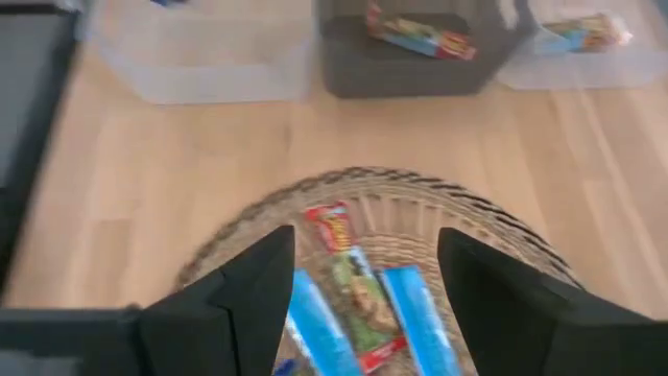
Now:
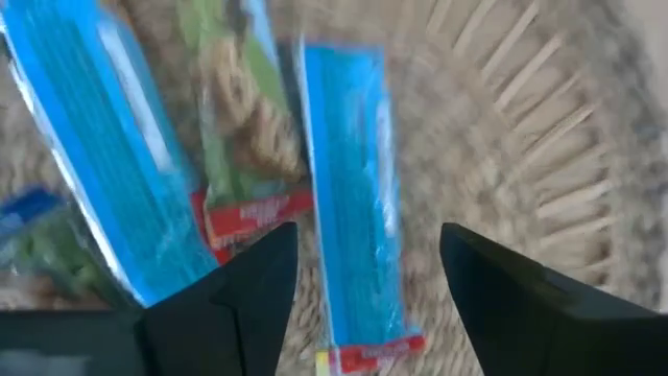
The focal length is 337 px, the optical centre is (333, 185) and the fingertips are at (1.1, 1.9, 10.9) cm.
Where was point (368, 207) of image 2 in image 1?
[433, 335]
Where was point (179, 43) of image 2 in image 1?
[332, 281]
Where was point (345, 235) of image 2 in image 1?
[427, 353]
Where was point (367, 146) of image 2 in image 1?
[423, 306]
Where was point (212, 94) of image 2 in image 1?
[350, 299]
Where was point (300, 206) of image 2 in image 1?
[400, 345]
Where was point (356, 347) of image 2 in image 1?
out of view
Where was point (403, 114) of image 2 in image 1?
[433, 289]
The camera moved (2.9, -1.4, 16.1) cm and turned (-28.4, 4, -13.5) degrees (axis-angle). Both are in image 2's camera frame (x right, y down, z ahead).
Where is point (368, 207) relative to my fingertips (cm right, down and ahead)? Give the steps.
In image 1: (433, 335)
Lens distortion: small, but the point shifts too little to triangulate reliably
Depth by eye ≈ 11.7 cm
Right of the camera = (x − centre x) × depth ÷ focal length = (368 − 333) × 11.7 ÷ 337 = 1.2 cm
Down from the camera = (y − centre y) × depth ÷ focal length = (207 − 185) × 11.7 ÷ 337 = 0.8 cm
Offset = (right, down, depth) − fingertips = (1.2, 0.8, 11.7) − (1.1, 1.9, 10.9) = (0.1, -1.1, 0.8) cm
Is that point where the fingertips would close? maybe
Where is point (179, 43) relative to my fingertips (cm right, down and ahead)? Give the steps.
In image 1: (332, 281)
Lens distortion: small
Corrected for the turn = (332, 281) rotated by (28.4, -4, 13.5) degrees = (306, 106)
Parallax in x = 306 − 179 = 127 px
Pixels from centre = 306 − 333 = -27 px
Depth = (focal length × move right − pixels from centre × move ahead) ÷ parallax = (337 × 2.9 − (-27) × 16.1) ÷ 127 = (977.3 − (-434.7)) ÷ 127 = 1412 ÷ 127 = 11.1 cm
Right of the camera = (x − centre x) × depth ÷ focal length = (179 − 333) × 11.1 ÷ 337 = -5.1 cm
Down from the camera = (y − centre y) × depth ÷ focal length = (43 − 185) × 11.1 ÷ 337 = -4.7 cm
Offset = (right, down, depth) − fingertips = (-5.1, -4.7, 11.1) − (1.1, 1.9, 10.9) = (-6.2, -6.6, 0.2) cm
Is that point where the fingertips would close? no
